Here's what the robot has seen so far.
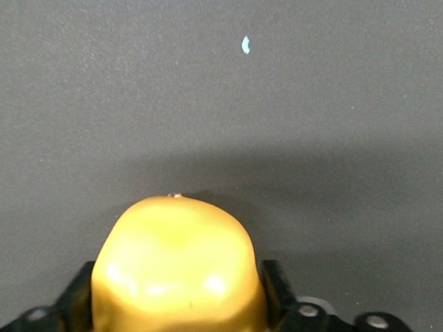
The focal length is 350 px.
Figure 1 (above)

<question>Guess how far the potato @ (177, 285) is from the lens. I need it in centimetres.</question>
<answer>Somewhere near 12.3 centimetres.</answer>
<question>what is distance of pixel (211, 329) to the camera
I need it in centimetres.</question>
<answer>Its depth is about 12.3 centimetres.</answer>
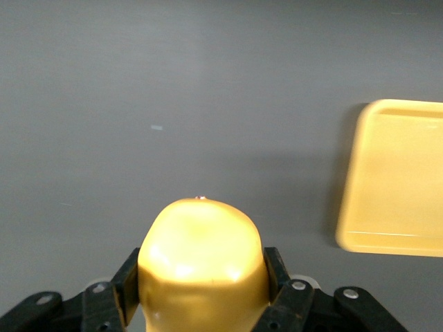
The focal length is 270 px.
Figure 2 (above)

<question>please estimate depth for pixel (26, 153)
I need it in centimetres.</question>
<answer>Roughly 45.3 centimetres from the viewpoint.</answer>
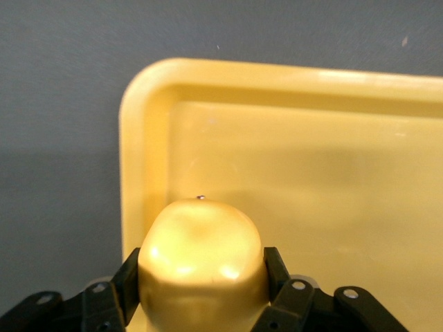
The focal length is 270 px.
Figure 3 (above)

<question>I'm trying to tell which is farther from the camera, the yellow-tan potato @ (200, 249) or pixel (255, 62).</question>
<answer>It would be pixel (255, 62).</answer>
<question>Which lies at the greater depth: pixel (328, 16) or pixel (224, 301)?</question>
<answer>Pixel (328, 16), I'd say.</answer>
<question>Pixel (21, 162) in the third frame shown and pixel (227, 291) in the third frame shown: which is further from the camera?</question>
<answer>I think pixel (21, 162) in the third frame shown.</answer>
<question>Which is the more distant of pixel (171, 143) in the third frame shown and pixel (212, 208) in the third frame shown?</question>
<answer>Pixel (171, 143) in the third frame shown is the more distant one.</answer>
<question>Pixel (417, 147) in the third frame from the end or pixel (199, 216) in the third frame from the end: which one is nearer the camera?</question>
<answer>Pixel (199, 216) in the third frame from the end is the nearer one.</answer>
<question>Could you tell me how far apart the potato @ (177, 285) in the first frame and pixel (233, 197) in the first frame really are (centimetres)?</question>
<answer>My estimate is 5.2 centimetres.</answer>
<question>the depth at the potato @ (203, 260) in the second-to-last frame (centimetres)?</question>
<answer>The potato @ (203, 260) in the second-to-last frame sits about 13.4 centimetres away.</answer>
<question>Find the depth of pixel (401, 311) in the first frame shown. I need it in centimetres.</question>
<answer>Close to 17.5 centimetres.</answer>
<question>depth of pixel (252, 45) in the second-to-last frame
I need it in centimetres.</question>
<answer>About 40.9 centimetres.</answer>
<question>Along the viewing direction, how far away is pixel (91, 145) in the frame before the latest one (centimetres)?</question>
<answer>It's roughly 44.8 centimetres from the lens.</answer>
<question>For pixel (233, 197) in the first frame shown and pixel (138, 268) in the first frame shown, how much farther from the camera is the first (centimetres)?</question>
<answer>That's about 3.8 centimetres.</answer>
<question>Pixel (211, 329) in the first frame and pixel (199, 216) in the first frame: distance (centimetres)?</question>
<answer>That's roughly 4.1 centimetres.</answer>
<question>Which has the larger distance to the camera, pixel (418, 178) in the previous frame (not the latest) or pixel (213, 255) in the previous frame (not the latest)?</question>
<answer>I think pixel (418, 178) in the previous frame (not the latest).</answer>
